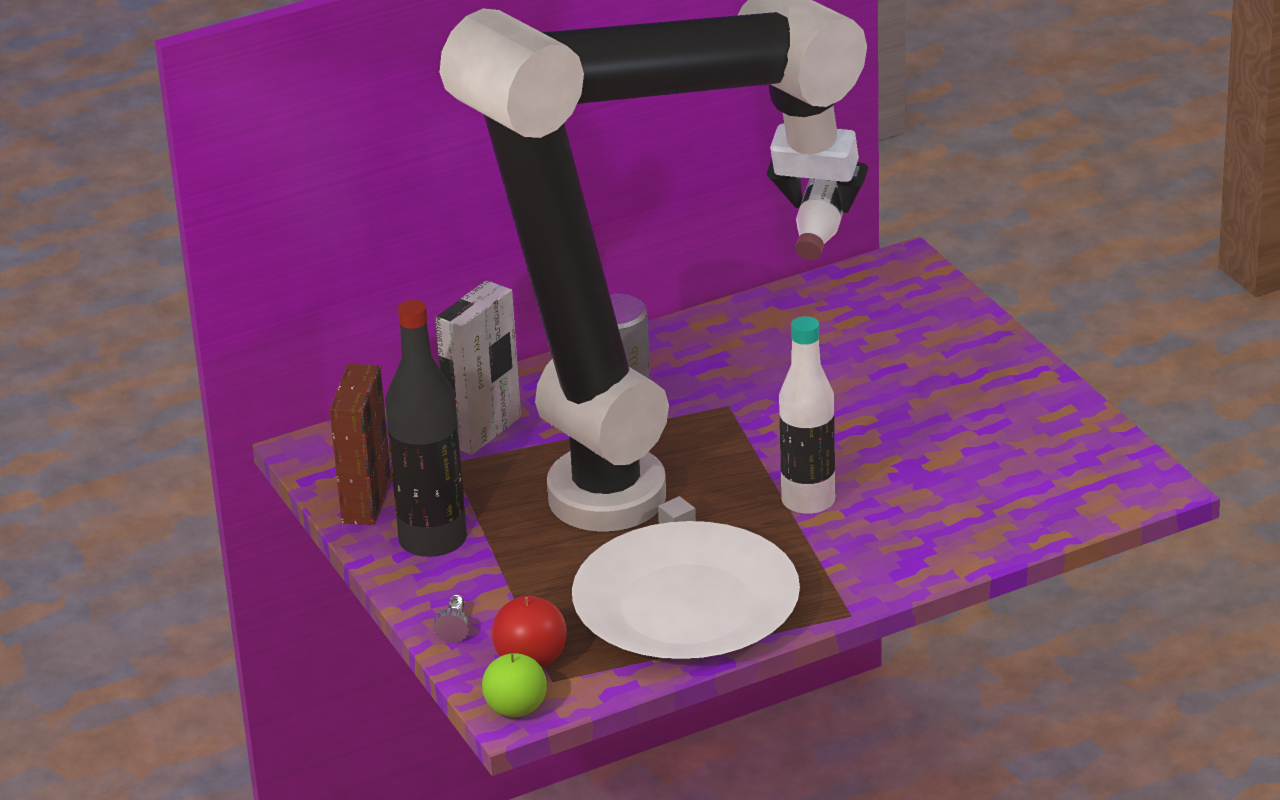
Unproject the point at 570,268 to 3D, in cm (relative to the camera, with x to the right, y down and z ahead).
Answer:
(-7.3, -13.8, 383.6)

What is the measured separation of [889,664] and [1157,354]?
0.881m

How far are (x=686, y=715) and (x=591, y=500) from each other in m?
0.955

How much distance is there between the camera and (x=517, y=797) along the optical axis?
4.845 meters

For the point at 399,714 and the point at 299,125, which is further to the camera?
the point at 399,714

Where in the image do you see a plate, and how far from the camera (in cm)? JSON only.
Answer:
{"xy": [685, 589], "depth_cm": 393.2}

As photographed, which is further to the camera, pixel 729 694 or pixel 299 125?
pixel 729 694

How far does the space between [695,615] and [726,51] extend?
0.600m

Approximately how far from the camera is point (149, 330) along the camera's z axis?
583.8cm

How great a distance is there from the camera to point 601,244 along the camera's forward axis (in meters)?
4.454

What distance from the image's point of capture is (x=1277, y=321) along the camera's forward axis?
5.724 metres

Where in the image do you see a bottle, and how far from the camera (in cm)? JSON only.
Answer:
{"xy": [424, 445], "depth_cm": 392.6}

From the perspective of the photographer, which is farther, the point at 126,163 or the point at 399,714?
the point at 126,163

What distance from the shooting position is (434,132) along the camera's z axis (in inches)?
167.66

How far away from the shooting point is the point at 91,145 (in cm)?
634.1

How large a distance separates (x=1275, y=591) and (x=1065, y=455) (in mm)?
1129

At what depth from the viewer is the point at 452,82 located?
12.173ft

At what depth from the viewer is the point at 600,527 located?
402.4 cm

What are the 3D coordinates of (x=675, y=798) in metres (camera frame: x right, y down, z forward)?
(0.047, 0.527, 4.830)
